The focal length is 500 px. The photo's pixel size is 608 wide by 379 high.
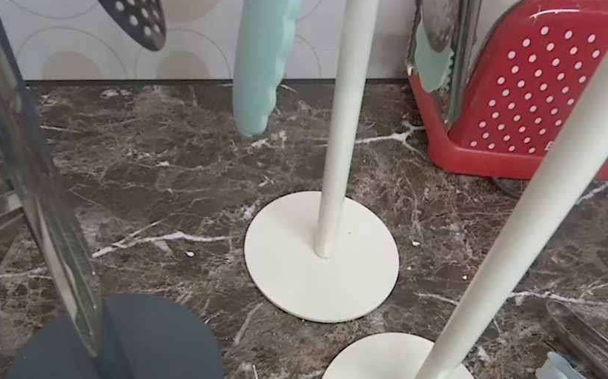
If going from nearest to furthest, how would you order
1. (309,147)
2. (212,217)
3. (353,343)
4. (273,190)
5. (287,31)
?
1. (287,31)
2. (353,343)
3. (212,217)
4. (273,190)
5. (309,147)

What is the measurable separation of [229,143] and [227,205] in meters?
0.08

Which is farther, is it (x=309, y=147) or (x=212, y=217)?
(x=309, y=147)

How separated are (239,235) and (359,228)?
0.364 ft

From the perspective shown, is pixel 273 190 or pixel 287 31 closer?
pixel 287 31

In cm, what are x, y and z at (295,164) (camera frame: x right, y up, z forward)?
(-0.6, 2.0, 52.8)

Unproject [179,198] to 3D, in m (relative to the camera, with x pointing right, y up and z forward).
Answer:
(-0.110, -0.012, 0.479)

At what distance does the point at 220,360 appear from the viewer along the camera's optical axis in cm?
36.7

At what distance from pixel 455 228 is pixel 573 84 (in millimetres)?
170

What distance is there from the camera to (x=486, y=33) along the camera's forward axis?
46.0 centimetres

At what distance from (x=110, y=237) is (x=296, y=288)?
159mm

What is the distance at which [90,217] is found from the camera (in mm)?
453

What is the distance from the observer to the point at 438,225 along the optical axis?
19.40 inches

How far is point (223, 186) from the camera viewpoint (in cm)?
49.5

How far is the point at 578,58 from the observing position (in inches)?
17.75

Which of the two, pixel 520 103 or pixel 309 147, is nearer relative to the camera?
pixel 520 103

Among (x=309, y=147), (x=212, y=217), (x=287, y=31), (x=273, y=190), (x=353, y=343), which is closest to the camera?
(x=287, y=31)

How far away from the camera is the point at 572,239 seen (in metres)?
0.50

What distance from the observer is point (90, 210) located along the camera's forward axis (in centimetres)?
46.0

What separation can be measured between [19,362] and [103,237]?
0.379ft

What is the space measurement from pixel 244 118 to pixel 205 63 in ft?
1.21

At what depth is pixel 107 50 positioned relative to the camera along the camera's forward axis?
598 millimetres

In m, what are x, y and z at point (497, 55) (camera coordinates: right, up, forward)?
(0.177, 0.111, 0.453)
